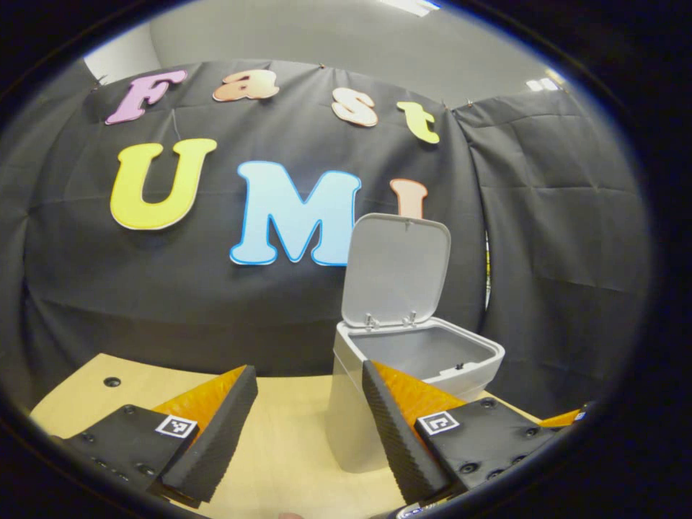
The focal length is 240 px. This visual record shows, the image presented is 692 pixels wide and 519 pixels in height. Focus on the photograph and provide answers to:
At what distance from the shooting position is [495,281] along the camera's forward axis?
880mm

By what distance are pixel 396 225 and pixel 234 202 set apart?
1.464 ft

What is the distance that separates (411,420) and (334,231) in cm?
64.1

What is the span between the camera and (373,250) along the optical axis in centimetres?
39.3

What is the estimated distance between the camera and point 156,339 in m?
0.471

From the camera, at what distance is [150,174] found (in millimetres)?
457

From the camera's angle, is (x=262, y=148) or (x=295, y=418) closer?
(x=295, y=418)

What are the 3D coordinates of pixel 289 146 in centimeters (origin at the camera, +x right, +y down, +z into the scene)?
(-16.3, -41.2, 64.2)

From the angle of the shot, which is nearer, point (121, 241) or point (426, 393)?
point (426, 393)

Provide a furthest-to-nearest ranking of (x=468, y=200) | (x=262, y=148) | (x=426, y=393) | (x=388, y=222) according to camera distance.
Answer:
(x=468, y=200), (x=262, y=148), (x=388, y=222), (x=426, y=393)

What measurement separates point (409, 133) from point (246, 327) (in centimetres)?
107.7

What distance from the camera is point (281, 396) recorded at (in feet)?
1.666

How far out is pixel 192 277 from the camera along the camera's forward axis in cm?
52.3

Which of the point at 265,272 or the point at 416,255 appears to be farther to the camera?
the point at 265,272

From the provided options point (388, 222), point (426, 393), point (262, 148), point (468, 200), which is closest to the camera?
point (426, 393)

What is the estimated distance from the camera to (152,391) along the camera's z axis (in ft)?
1.161

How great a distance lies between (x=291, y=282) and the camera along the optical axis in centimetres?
63.7

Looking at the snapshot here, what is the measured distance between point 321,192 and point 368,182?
0.188m

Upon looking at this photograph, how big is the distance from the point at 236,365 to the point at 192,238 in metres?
0.452

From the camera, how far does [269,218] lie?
60.6 cm

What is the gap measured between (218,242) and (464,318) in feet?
3.247

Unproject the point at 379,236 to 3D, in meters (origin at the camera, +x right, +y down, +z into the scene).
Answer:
(0.059, -0.044, 0.393)

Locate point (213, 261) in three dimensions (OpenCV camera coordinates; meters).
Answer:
(-0.354, 0.004, 0.549)
